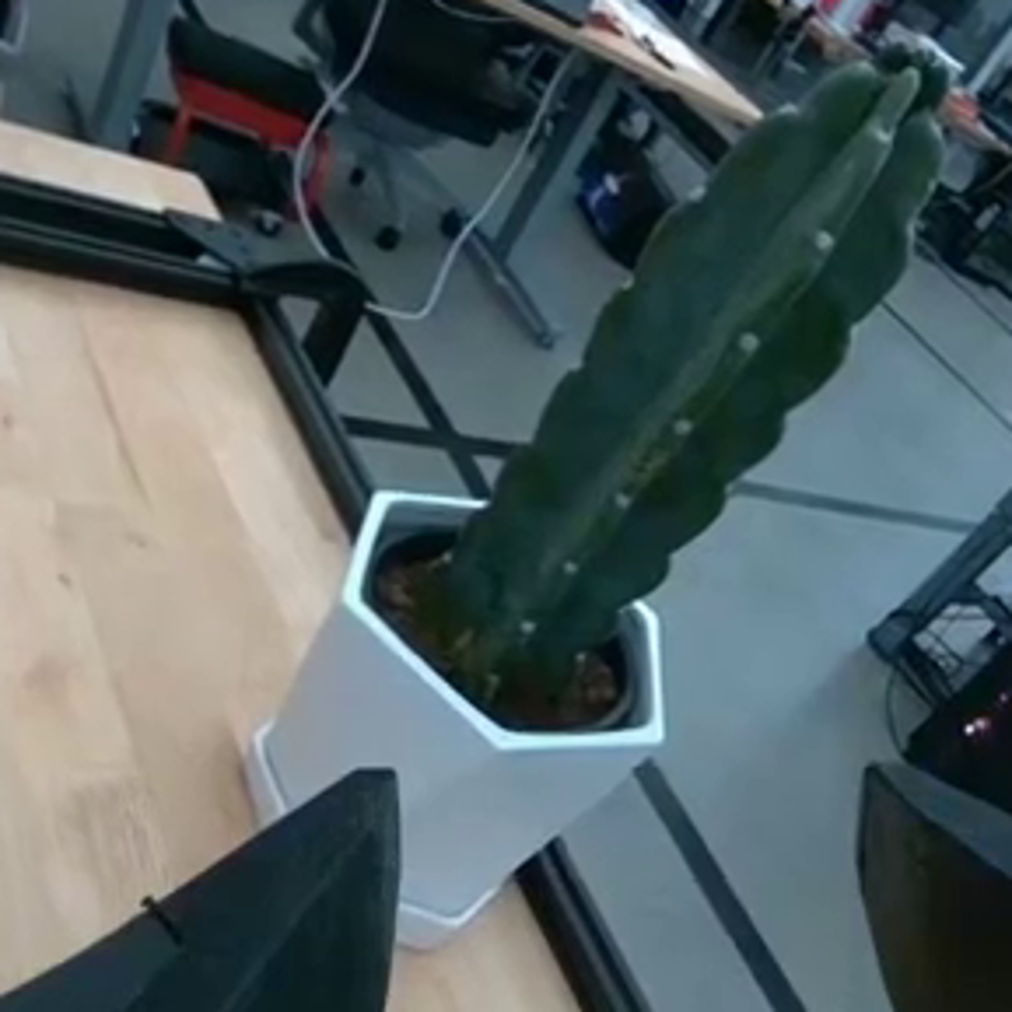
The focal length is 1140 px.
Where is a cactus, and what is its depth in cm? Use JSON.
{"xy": [772, 264], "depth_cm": 32.5}
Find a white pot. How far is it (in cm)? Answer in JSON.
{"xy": [498, 786], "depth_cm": 39.3}
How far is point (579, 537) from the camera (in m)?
0.378
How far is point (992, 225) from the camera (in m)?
5.215
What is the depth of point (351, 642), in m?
0.394
